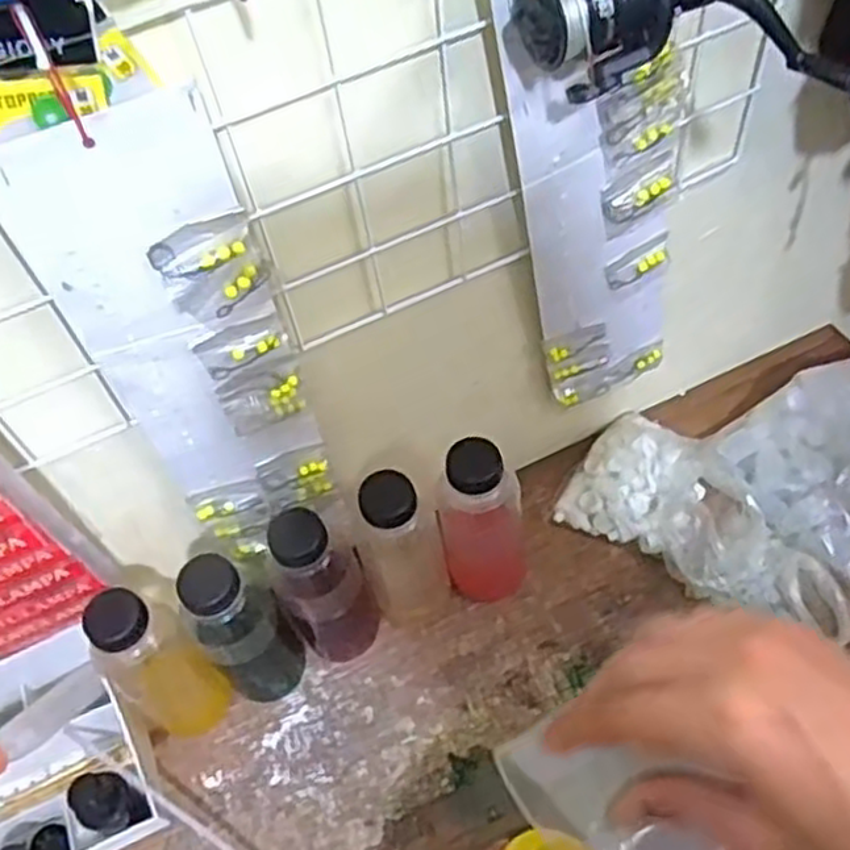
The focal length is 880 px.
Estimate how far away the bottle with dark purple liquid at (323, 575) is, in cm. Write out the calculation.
Edge pixels: (287, 508), (353, 659)
Real size ≈ 12.8 cm
Size in the image = √((353 − 287)² + (659 − 508)²) = 165 px
Depth = focal length × real size / size in the image = 880 × 12.8 / 165 = 68.3 cm
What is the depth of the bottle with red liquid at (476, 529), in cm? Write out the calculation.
Edge pixels: (473, 436), (487, 601)
Real size ≈ 13.1 cm
Size in the image = √((487 − 473)² + (601 − 436)²) = 166 px
Depth = focal length × real size / size in the image = 880 × 13.1 / 166 = 69.4 cm
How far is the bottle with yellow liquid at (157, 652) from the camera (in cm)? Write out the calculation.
Edge pixels: (95, 595), (215, 727)
Real size ≈ 13.4 cm
Size in the image = √((215 − 95)² + (727 − 595)²) = 178 px
Depth = focal length × real size / size in the image = 880 × 13.4 / 178 = 66.2 cm
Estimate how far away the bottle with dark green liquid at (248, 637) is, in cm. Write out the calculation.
Edge pixels: (194, 556), (287, 695)
Real size ≈ 12.8 cm
Size in the image = √((287 − 194)² + (695 − 556)²) = 167 px
Depth = focal length × real size / size in the image = 880 × 12.8 / 167 = 67.4 cm
